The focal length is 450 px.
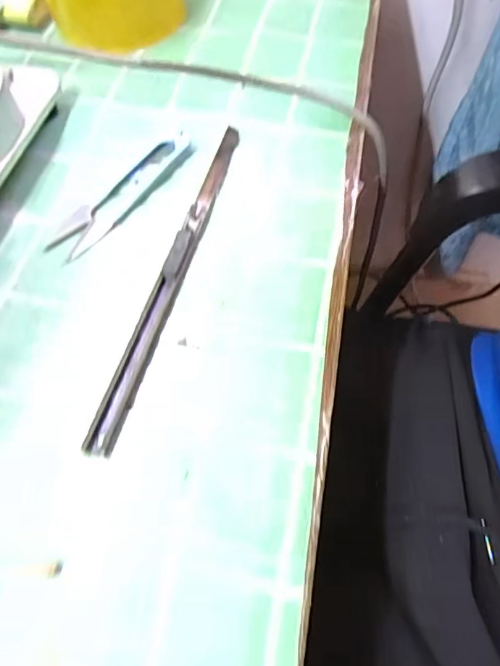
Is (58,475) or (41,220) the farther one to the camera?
(41,220)

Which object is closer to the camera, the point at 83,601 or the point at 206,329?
the point at 83,601

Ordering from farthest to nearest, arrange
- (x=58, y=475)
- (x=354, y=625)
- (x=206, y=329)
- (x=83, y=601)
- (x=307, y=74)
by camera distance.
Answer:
(x=307, y=74), (x=354, y=625), (x=206, y=329), (x=58, y=475), (x=83, y=601)

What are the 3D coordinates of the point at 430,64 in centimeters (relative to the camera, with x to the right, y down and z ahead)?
(20.1, -30.0, 50.6)

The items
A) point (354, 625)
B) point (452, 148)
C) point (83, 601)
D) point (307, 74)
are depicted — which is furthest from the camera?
point (452, 148)

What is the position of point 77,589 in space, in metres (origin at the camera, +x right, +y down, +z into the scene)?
(-0.061, 0.091, 0.162)

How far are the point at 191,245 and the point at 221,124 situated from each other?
0.10 metres

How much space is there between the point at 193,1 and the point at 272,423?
33.3 centimetres

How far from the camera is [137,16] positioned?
30.7 centimetres

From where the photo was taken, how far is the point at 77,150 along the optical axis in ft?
0.89

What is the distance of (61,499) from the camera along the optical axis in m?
0.18

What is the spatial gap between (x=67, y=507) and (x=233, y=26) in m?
0.34

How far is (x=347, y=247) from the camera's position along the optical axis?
0.23 m

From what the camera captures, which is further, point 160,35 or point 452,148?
point 452,148

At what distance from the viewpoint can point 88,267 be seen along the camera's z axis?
231 mm

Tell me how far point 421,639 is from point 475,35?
1.888ft

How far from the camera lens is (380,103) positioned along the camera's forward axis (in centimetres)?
52.8

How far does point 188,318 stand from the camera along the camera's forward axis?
214 mm

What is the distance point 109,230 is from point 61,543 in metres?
0.15

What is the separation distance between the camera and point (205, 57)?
320mm

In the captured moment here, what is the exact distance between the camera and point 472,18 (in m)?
0.48

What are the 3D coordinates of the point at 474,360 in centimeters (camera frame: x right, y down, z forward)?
(16.0, 2.0, 32.5)
